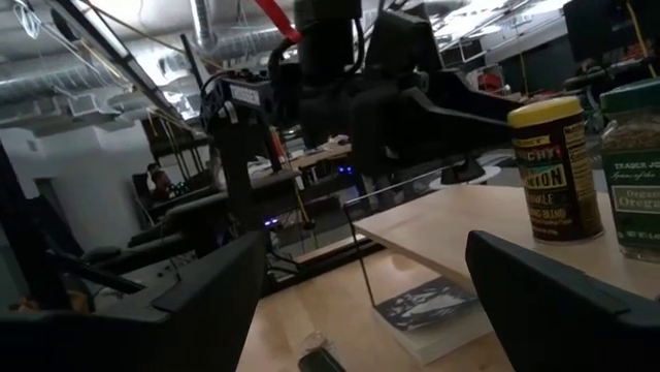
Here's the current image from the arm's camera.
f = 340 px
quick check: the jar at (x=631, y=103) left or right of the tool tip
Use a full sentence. For alignment with the jar at (x=631, y=103), the direction of travel is right.
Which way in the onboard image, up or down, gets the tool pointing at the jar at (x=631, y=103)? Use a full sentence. In the camera picture, the vertical way to aim at the jar at (x=631, y=103) is up.
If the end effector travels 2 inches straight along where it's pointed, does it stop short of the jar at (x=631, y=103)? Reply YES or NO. YES
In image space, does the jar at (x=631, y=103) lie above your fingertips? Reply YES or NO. YES.
